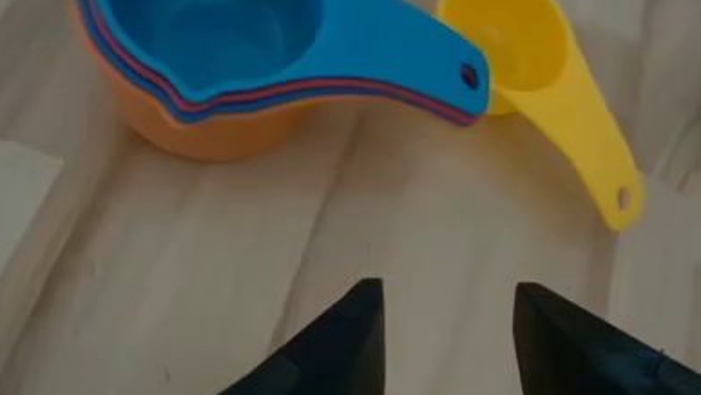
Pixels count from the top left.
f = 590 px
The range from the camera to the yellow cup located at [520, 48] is 27.9 centimetres.
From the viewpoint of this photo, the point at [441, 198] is 25.6 centimetres away.
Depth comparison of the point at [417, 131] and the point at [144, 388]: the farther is the point at [417, 131].
